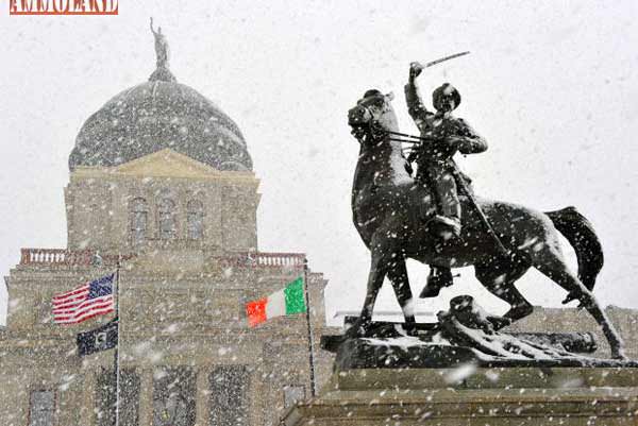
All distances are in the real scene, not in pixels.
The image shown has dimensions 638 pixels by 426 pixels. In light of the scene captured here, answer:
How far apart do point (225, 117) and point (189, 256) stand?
49.6 ft

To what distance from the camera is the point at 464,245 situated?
694cm

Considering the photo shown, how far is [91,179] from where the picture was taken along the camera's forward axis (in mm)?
43719

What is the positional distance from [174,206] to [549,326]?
2145 cm

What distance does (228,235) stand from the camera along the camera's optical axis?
4412cm

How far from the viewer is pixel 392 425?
5.50 meters

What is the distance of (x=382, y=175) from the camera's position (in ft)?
22.2

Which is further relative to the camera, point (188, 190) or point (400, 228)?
point (188, 190)

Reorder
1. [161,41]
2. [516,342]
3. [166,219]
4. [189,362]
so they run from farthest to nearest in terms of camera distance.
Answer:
[161,41] > [166,219] > [189,362] > [516,342]

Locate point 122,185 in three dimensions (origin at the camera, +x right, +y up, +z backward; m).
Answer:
(-10.84, 1.53, -43.59)

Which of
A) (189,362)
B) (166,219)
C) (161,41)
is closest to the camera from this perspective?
(189,362)

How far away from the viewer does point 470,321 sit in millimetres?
6504

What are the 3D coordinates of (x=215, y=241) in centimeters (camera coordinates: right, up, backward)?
(-569, -157, -4328)

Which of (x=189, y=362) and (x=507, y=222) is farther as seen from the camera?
(x=189, y=362)

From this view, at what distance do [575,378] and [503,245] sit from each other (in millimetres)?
1410

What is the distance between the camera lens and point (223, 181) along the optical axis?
149 feet

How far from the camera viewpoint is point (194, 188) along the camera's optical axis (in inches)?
1748

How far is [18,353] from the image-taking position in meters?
33.9

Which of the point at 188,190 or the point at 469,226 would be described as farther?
the point at 188,190

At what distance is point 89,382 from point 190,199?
14.4m

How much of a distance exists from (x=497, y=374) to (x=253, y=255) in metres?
34.1

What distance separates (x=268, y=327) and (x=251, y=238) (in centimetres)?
1014

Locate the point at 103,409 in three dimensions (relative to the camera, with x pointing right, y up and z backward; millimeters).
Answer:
(-9049, -8267, -33156)
